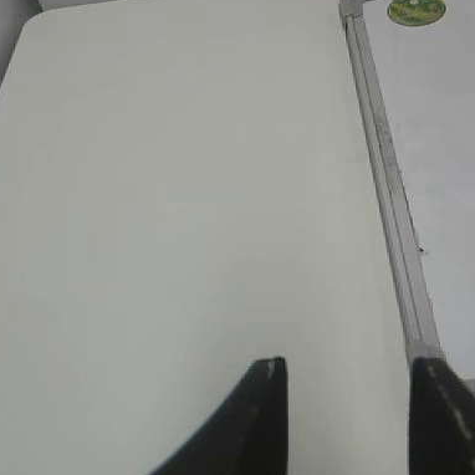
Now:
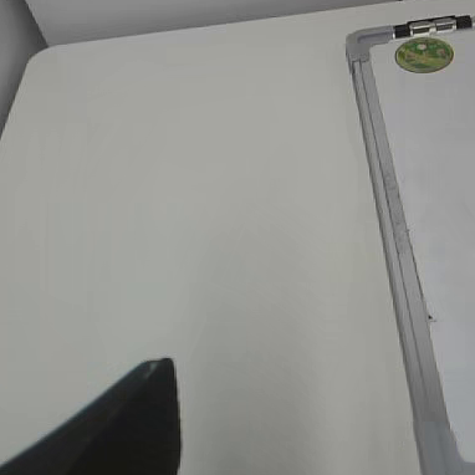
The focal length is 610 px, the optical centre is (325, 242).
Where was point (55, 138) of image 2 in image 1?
[50, 93]
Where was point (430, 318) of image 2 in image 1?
[422, 251]
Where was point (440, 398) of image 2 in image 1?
[431, 323]
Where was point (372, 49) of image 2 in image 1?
[365, 4]
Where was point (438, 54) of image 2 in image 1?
[430, 8]
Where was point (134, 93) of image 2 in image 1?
[129, 51]
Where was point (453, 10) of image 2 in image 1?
out of view
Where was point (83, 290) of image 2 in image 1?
[79, 232]
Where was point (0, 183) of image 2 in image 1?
out of view
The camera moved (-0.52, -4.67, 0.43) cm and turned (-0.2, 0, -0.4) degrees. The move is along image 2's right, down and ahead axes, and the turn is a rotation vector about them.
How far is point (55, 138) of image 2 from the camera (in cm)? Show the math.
Match in image 1: (50, 93)
Lens distortion: small
With the camera's turn undone = (50, 93) rotated by (0.2, 0, 0.4) degrees = (51, 89)
Shift in y = 89 − 138 = -49 px
Pixels from centre = 89 − 242 = -153 px
Depth = (focal length × move down − pixels from centre × move ahead) ÷ shift = (610 × (-4.67) − (-153) × 0.43) ÷ (-49) = (-2848.7 − (-65.79)) ÷ (-49) = -2782.91 ÷ (-49) = 56.8 cm
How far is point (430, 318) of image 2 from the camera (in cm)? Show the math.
Match in image 1: (422, 251)
Lens distortion: small
With the camera's turn undone = (422, 251) rotated by (0.2, 0, 0.4) degrees = (422, 250)
Shift in y = 250 − 318 = -68 px
Pixels from centre = 250 − 242 = 8 px
Depth = (focal length × move down − pixels from centre × move ahead) ÷ shift = (610 × (-4.67) − 8 × 0.43) ÷ (-68) = (-2848.7 − 3.44) ÷ (-68) = -2852.14 ÷ (-68) = 41.9 cm
